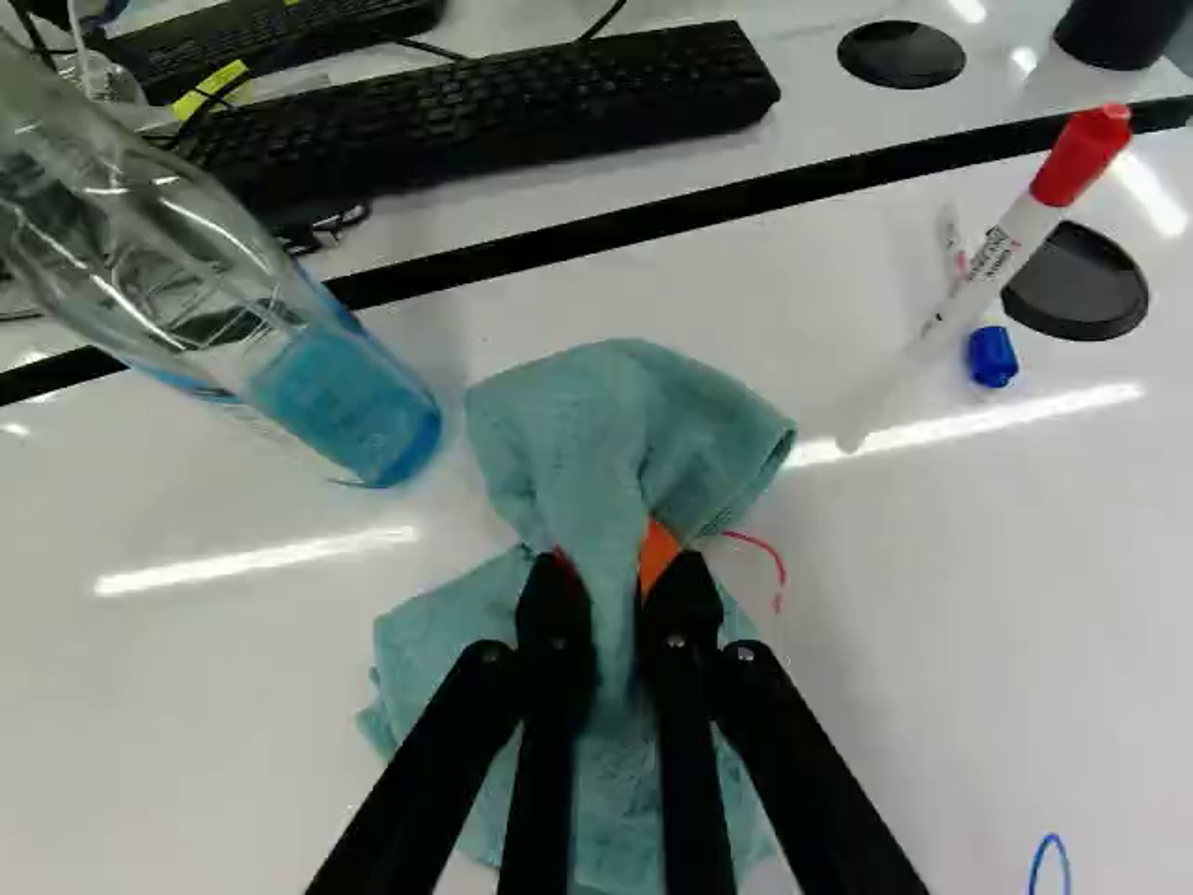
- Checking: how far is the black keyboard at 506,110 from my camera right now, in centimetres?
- 29.8 cm.
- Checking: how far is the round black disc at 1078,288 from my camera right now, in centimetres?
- 23.5 cm.
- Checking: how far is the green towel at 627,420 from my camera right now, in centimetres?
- 14.2 cm.
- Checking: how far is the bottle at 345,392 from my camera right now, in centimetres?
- 17.8 cm.
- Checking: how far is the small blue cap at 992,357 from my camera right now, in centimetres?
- 21.2 cm.
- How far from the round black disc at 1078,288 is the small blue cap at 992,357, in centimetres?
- Roughly 8.6 cm in a straight line.
